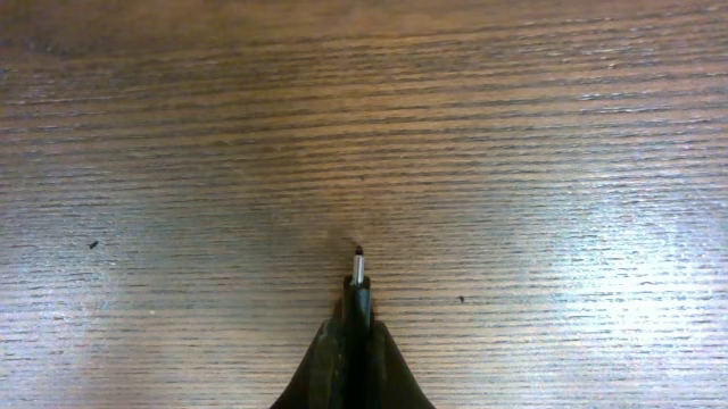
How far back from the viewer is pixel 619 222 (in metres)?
0.087

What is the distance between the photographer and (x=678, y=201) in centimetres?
8.5

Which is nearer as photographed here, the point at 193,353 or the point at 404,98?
the point at 404,98

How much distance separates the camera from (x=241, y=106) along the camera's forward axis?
8.2 cm

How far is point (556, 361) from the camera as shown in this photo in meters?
0.100

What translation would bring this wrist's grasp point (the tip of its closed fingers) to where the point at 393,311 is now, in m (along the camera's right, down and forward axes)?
(0.009, -0.006, 0.002)

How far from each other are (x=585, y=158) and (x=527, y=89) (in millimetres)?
21

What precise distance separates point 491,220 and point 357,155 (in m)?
0.036

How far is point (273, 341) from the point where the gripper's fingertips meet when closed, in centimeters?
2.5

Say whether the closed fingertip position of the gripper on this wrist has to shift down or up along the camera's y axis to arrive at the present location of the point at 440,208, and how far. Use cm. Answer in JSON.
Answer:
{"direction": "up", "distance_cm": 3.4}

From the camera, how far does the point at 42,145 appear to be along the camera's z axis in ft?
0.285

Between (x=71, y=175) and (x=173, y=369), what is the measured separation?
6.0cm

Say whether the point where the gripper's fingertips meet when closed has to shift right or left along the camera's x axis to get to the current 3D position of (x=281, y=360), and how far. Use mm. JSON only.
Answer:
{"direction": "left", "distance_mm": 22}

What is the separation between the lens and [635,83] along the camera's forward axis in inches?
3.03

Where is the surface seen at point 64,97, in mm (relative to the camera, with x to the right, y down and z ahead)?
(-67, -24, 83)

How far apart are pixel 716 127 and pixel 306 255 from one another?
9.6 centimetres

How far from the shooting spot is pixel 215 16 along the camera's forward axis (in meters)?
0.076

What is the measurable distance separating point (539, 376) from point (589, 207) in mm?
50

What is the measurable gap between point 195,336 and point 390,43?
92 millimetres

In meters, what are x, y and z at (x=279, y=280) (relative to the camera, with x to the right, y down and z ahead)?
(-0.021, 0.020, 0.096)

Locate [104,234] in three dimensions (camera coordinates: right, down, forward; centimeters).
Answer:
(-6.6, 0.8, 9.4)

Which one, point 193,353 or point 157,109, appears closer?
point 157,109

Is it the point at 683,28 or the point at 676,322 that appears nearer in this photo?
the point at 683,28

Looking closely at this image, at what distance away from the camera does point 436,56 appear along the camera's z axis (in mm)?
77

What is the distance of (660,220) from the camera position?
8.6cm
